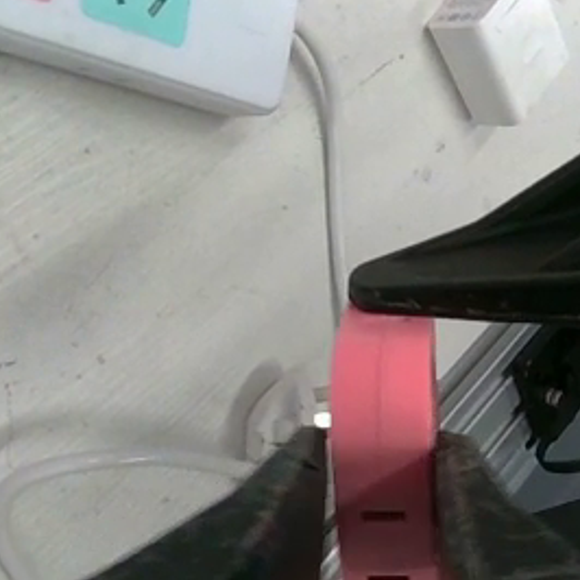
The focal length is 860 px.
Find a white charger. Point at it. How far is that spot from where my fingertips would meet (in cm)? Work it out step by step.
Where the fingertips would meet: pixel (380, 449), depth ≈ 14.9 cm
White charger: pixel (498, 33), depth ≈ 37.4 cm
Forward = object depth - fingertip depth = 37.4 - 14.9 = 22.5 cm
Right of the fingertips ≈ 4.4 cm
Down from the fingertips ≈ -15.6 cm
Total distance = √(forward² + right² + down²) = √(22.5² + 4.4² + (-15.6)²) = 27.7 cm
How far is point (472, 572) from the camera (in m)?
0.08
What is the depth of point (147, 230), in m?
0.30
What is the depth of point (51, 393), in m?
0.29
